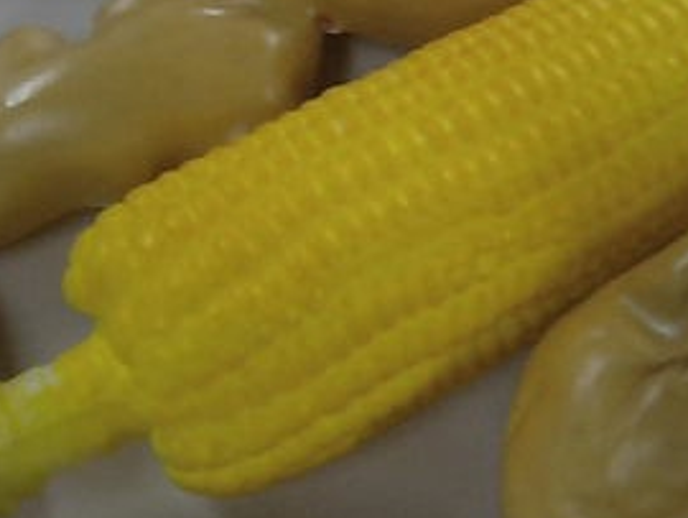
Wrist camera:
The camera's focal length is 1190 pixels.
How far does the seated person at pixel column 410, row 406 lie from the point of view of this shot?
No seated person visible.

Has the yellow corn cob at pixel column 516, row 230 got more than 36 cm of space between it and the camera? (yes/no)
No.

